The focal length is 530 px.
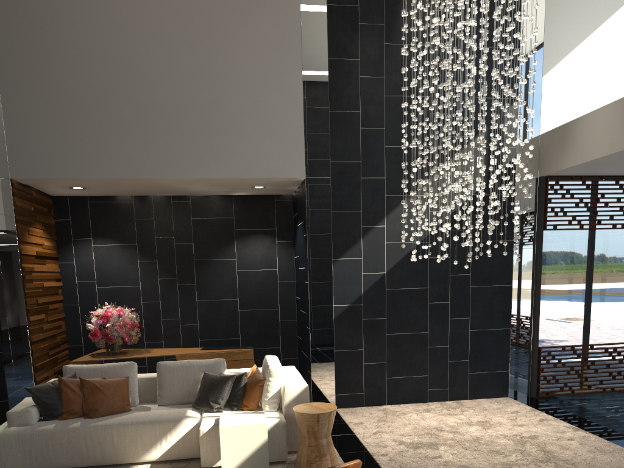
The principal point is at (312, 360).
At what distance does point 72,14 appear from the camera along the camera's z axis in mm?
5499

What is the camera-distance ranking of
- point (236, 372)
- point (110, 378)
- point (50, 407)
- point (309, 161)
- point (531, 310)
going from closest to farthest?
point (50, 407)
point (110, 378)
point (236, 372)
point (309, 161)
point (531, 310)

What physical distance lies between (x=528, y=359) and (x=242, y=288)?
4005mm

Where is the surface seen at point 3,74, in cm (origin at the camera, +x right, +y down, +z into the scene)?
(-322, -298, 549)

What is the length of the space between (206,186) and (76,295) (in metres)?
2.37

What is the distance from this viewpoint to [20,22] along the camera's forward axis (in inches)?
214

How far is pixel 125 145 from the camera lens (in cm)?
577

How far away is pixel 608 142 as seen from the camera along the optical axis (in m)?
5.32

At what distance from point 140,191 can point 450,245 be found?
4.00m

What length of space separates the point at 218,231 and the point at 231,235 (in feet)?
0.59

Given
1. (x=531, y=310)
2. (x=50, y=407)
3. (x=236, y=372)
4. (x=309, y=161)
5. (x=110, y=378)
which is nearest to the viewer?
(x=50, y=407)

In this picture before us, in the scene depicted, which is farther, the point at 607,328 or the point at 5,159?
the point at 607,328

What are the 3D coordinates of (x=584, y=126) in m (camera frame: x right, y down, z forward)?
(2.94, -2.52, 5.66)

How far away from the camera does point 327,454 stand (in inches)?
182

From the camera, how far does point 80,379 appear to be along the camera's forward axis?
4949 mm

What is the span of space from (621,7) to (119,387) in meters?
7.33

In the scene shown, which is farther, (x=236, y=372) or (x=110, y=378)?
(x=236, y=372)

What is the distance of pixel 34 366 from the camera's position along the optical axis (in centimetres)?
601

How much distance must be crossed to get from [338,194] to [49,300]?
382 centimetres

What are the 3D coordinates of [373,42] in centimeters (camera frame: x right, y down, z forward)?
(70, -362, 600)

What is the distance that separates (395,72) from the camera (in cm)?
609

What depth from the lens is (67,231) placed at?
23.0ft

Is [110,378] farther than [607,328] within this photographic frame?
No
